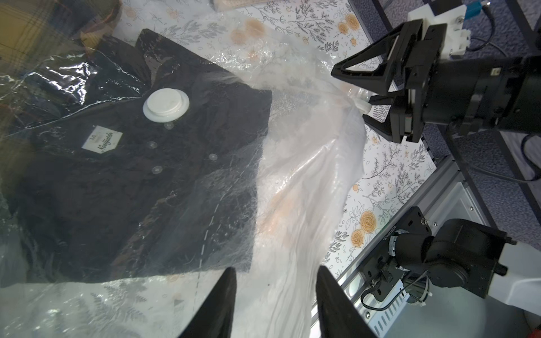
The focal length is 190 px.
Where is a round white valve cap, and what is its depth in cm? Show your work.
Pixel: (166, 104)
Endpoints: (166, 88), (166, 122)
Span in pixels = 122 - 88 = 34 px
Real span ≈ 4.5 cm
Depth = focal length × real span / span in pixels = 190 × 4.5 / 34 = 25.1 cm
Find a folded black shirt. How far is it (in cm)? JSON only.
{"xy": [146, 189], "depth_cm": 22.9}
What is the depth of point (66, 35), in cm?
21.3
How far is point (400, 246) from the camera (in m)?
0.349
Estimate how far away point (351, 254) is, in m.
0.339
